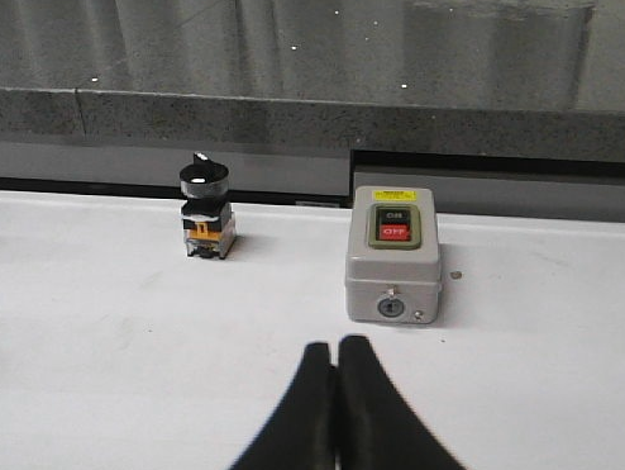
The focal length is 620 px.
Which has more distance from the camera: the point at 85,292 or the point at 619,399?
The point at 85,292
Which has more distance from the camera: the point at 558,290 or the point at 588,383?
The point at 558,290
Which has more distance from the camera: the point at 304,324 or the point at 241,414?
The point at 304,324
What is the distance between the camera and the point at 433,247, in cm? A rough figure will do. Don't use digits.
Thirty-eight centimetres
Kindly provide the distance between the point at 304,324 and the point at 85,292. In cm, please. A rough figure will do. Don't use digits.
Fifteen centimetres
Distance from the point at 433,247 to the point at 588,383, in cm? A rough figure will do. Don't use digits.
Eleven centimetres
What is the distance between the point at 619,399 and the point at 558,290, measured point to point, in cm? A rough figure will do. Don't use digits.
Ten centimetres
